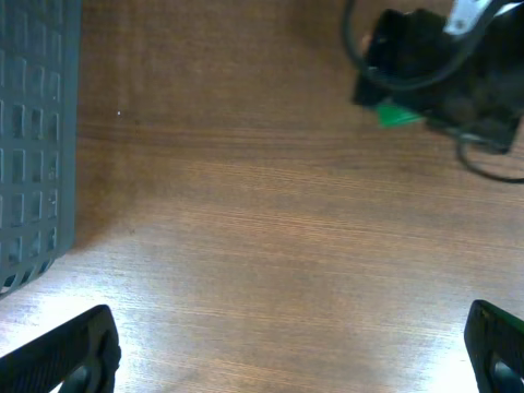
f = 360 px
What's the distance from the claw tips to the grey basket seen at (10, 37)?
~0.318 m

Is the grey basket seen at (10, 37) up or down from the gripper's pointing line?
up

